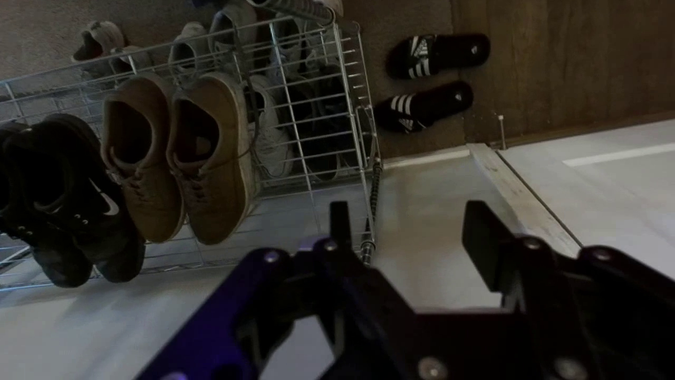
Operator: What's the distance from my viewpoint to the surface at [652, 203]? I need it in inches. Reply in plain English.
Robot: From where the picture was taken, the surface at [652, 203] is about 28.8 in away.
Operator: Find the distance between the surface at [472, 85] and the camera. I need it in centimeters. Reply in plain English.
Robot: The surface at [472, 85] has a depth from the camera of 124.6 cm.
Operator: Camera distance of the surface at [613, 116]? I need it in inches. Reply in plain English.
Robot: The estimated depth of the surface at [613, 116] from the camera is 49.0 in.
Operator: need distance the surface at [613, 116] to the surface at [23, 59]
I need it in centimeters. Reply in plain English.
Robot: The 3D distance between the surface at [613, 116] and the surface at [23, 59] comes to 198.0 cm.
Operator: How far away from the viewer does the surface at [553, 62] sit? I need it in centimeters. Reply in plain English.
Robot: The camera is separated from the surface at [553, 62] by 120.3 cm.
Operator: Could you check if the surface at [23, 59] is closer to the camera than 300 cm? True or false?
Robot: true
